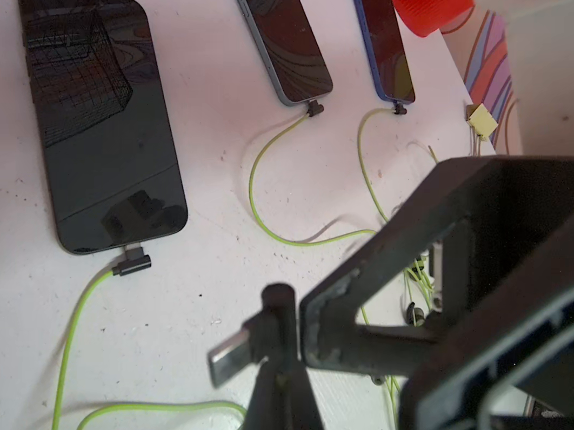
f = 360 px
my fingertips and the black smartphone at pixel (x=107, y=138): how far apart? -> 167 mm
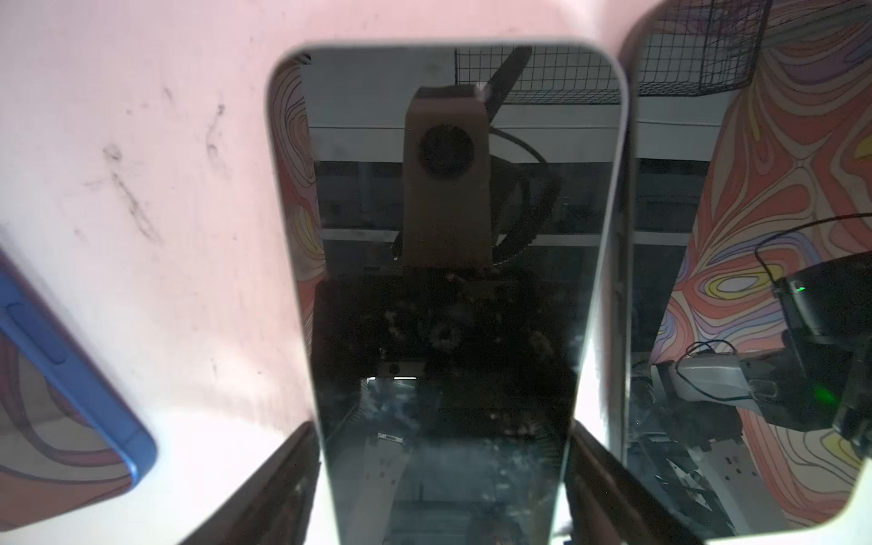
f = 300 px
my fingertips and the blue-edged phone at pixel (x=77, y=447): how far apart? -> 106 mm
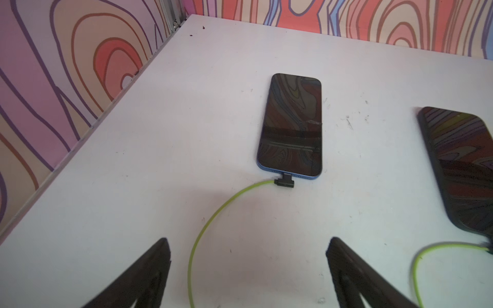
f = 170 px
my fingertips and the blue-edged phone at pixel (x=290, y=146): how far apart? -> 124 mm
